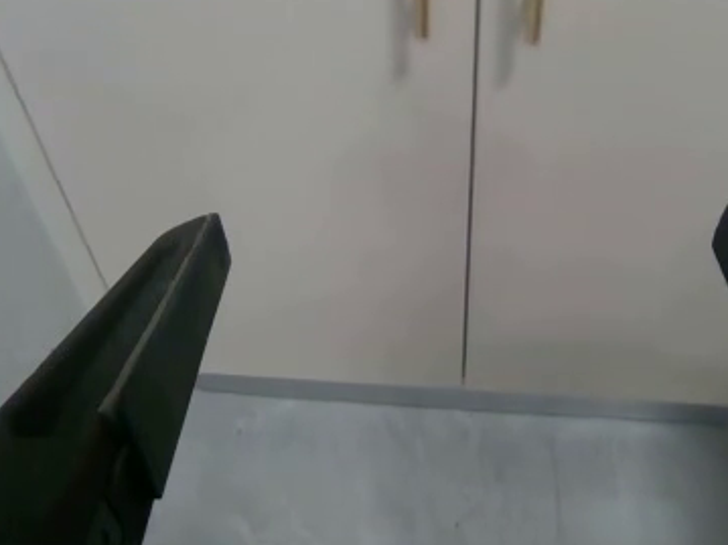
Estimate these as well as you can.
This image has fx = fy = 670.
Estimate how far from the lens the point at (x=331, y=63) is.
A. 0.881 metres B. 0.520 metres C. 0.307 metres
B. 0.520 metres

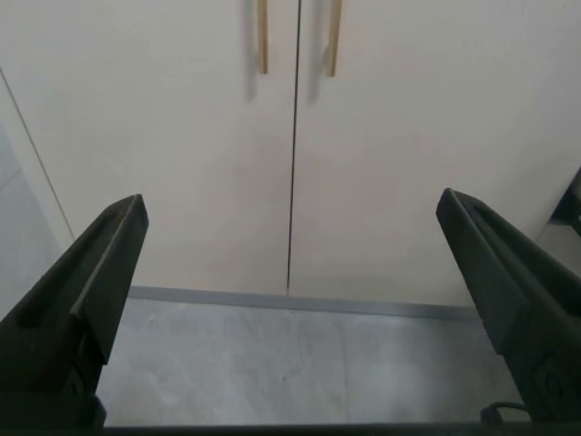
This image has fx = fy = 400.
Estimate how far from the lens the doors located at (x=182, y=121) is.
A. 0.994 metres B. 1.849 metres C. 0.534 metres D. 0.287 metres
C. 0.534 metres

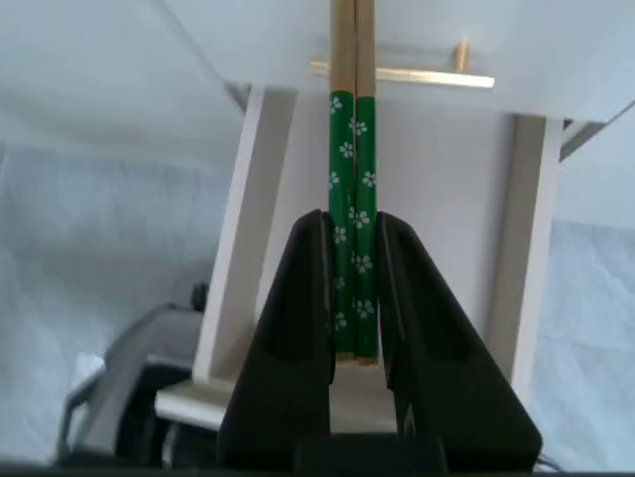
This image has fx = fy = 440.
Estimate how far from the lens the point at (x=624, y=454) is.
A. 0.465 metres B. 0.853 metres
B. 0.853 metres

